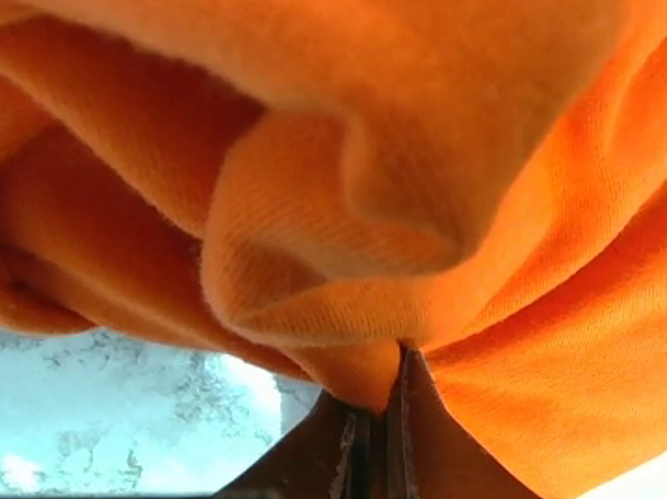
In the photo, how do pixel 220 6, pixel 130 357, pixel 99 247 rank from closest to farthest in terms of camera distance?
1. pixel 220 6
2. pixel 99 247
3. pixel 130 357

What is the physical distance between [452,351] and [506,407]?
28mm

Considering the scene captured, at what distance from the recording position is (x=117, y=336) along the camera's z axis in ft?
0.397

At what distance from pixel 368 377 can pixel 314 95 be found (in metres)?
0.054

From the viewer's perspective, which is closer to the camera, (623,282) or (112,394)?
(112,394)

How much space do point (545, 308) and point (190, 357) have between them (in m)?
0.073

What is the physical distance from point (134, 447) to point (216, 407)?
16 millimetres

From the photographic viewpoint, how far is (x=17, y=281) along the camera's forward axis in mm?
98

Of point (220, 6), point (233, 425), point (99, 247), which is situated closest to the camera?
point (220, 6)

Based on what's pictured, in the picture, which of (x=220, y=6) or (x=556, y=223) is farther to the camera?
(x=556, y=223)

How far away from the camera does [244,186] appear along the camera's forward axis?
81mm

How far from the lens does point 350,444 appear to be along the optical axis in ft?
0.309

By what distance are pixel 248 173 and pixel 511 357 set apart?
0.093 m

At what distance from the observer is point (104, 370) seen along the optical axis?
124 mm

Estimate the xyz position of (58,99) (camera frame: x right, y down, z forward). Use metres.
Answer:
(-0.029, -0.016, 0.079)

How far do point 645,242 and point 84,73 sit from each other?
11.6 cm

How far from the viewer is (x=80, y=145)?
0.307ft

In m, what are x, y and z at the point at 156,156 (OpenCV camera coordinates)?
(-0.019, -0.010, 0.082)

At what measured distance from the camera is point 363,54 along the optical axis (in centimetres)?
7.1

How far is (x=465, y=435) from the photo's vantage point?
0.097 metres

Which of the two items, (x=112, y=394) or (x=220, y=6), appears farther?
(x=112, y=394)

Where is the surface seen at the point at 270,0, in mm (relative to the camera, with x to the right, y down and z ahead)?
(-6, -23, 67)

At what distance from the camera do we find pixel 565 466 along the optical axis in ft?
0.614
